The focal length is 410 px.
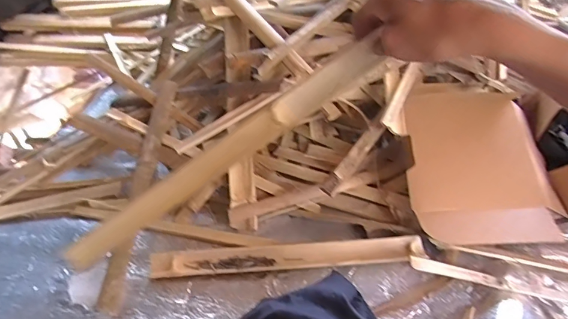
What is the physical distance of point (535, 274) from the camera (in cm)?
71.5

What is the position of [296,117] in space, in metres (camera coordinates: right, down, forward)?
(0.014, -0.047, 0.453)

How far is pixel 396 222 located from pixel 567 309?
0.308 m

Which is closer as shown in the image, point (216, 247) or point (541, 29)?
point (541, 29)

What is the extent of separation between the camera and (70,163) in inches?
41.51

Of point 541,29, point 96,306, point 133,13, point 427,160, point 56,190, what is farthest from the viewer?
point 133,13

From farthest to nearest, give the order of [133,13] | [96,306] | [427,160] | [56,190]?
[133,13] → [56,190] → [427,160] → [96,306]

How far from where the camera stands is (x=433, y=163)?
0.798 m

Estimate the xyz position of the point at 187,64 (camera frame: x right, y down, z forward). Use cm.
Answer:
(-25.1, -24.8, 105.6)

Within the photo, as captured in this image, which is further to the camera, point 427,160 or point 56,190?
point 56,190

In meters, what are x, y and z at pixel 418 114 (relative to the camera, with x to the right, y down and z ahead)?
(0.269, -0.090, 0.809)

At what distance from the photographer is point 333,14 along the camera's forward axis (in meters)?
0.923

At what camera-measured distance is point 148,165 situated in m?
0.850

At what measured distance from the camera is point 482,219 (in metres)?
0.757

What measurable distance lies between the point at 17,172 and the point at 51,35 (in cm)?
80.2

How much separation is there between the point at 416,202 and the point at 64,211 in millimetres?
763

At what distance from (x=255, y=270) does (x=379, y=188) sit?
314 mm

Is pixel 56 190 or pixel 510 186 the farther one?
pixel 56 190

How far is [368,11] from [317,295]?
0.372 m

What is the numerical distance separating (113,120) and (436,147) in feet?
2.255

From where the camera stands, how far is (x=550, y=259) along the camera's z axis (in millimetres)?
751

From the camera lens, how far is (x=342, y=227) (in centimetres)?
83.6

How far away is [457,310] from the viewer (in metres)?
0.671
